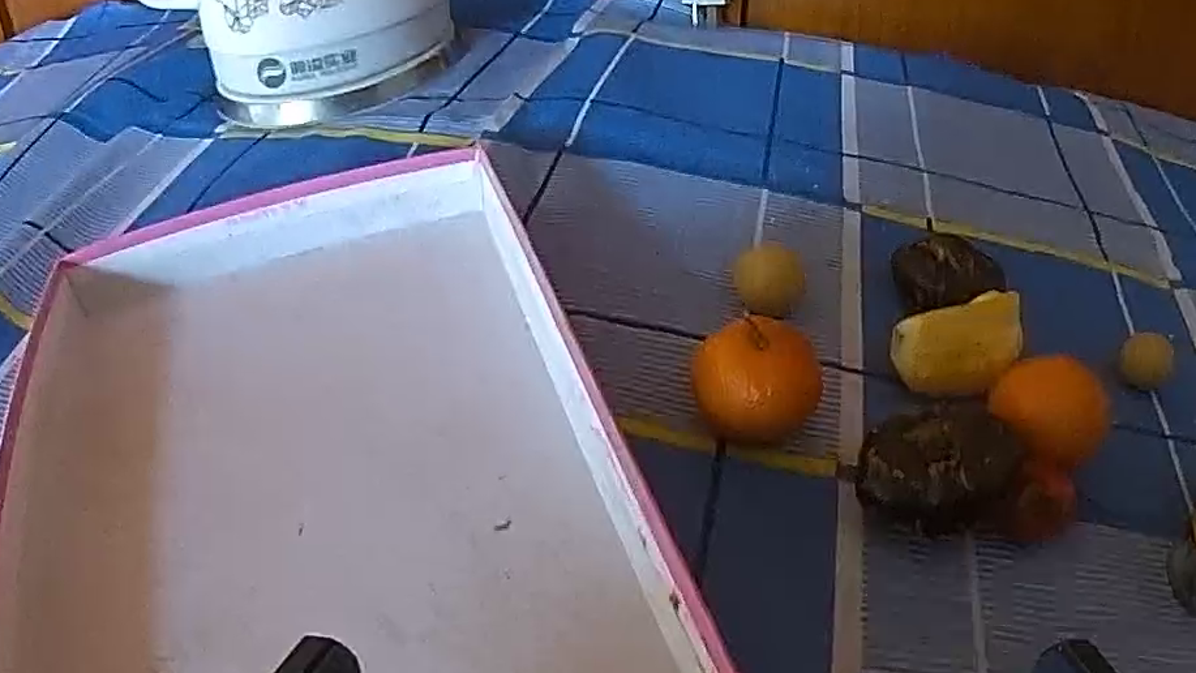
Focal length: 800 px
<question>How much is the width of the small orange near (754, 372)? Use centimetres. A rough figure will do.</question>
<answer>Something like 4 cm.</answer>
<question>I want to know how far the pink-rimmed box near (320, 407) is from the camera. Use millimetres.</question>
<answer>The depth is 242 mm.</answer>
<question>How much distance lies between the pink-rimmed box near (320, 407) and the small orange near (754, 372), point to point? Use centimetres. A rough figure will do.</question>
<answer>roughly 14 cm</answer>
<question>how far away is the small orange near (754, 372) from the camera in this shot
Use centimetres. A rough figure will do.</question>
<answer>Around 23 cm.</answer>
